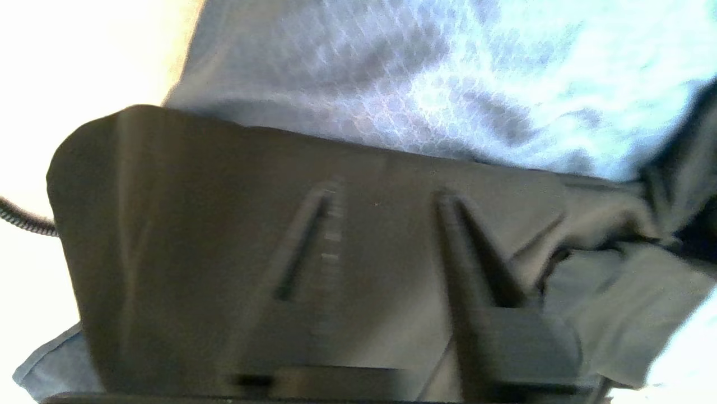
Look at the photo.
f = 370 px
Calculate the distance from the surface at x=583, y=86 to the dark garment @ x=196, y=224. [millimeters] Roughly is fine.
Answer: 230 millimeters
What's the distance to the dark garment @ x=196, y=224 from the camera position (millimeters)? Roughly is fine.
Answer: Roughly 187 millimeters from the viewpoint.
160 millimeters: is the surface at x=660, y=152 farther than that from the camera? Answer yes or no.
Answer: Yes
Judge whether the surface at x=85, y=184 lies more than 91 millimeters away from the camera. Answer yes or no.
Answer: Yes
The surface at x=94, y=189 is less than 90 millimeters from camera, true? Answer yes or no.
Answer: No
